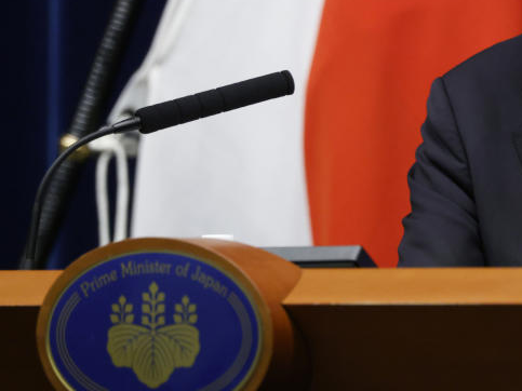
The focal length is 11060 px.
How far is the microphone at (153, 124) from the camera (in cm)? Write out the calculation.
Edges: (19, 264), (293, 78)
Real size across the line of sight ≈ 27.2 cm
Apparent size = √((293 - 19)² + (264 - 78)²) = 331 px
Distance = focal length × real size / apparent size = 11060 × 27.2 / 331 = 908.9 cm
